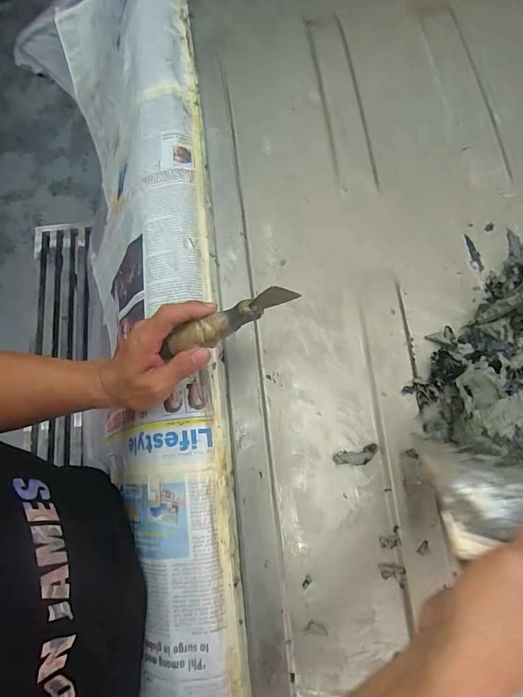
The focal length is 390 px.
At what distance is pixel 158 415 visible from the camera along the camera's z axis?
0.403 meters

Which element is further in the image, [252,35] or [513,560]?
[252,35]

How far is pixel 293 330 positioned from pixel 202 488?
0.188m

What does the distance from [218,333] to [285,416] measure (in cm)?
12.0

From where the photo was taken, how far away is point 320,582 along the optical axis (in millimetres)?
363

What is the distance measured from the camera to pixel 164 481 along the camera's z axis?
38.6 cm

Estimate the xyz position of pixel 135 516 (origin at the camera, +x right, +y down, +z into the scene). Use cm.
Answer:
(-13.7, 18.2, 40.8)

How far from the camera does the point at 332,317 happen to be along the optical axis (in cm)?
42.2

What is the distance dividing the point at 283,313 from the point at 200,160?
23.6 cm

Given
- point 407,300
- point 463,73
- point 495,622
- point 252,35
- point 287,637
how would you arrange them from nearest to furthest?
point 495,622 → point 287,637 → point 407,300 → point 463,73 → point 252,35

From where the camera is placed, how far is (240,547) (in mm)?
372

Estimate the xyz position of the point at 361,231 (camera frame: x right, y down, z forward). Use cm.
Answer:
(11.1, -13.1, 45.1)

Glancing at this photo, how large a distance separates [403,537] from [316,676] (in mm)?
144

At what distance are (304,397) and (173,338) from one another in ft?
0.491

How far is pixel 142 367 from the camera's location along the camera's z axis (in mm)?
348

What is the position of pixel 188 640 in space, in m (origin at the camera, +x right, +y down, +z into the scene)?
(-0.067, 0.268, 0.347)

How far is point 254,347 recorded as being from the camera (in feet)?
1.372

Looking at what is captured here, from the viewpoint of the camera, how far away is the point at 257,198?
0.468m

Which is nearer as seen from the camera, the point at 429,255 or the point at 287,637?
the point at 287,637

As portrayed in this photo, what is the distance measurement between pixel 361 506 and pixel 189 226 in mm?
357

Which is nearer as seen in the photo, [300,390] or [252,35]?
[300,390]

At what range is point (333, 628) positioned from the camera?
0.353 meters

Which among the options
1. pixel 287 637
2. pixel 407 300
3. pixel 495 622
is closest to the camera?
pixel 495 622
